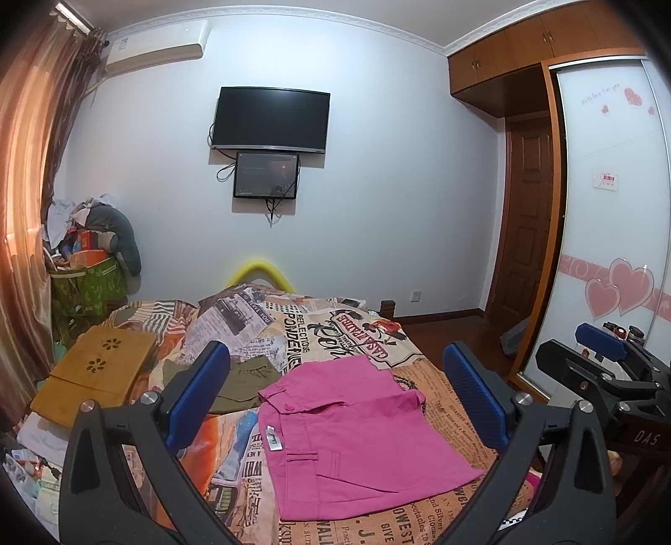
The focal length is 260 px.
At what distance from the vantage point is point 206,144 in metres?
1.36

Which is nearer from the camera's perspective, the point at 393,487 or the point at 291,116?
the point at 393,487

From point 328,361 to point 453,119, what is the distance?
214.0 cm

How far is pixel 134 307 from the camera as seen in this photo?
912mm

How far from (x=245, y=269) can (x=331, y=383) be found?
49.45 inches

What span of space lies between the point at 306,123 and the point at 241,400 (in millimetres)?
1541

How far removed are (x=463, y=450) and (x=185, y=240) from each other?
5.752 feet

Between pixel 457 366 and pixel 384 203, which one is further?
pixel 384 203

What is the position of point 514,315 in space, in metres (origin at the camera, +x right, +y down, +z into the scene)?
(1.608, 0.407, 1.896)

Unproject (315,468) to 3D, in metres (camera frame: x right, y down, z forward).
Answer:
(-0.029, 0.279, 0.281)

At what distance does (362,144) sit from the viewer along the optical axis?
1.64 meters

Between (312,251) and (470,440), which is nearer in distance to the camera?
(470,440)

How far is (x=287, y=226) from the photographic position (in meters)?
1.65

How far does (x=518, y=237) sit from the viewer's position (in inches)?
73.84

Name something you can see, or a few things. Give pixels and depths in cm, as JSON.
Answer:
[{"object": "newsprint-patterned bedspread", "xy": [453, 419], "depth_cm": 44.2}]

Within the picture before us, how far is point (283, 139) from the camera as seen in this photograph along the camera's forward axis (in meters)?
1.43

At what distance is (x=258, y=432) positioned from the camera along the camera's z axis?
1.194ft

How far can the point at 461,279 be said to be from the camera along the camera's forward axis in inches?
86.38
